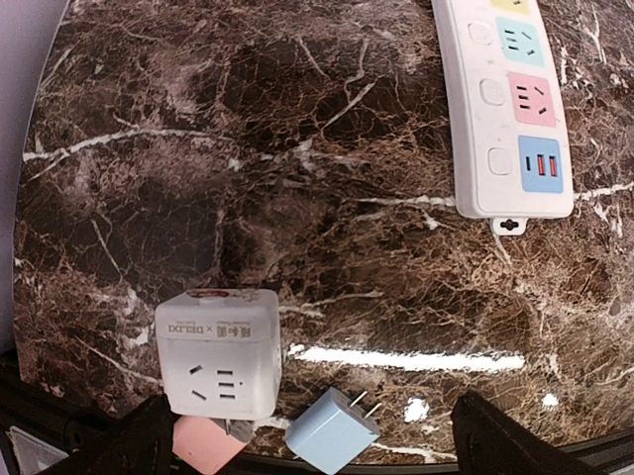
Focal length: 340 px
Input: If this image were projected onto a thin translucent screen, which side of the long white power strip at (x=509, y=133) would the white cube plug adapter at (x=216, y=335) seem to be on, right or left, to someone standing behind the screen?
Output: right
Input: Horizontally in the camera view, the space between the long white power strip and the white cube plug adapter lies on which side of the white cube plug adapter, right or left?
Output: right
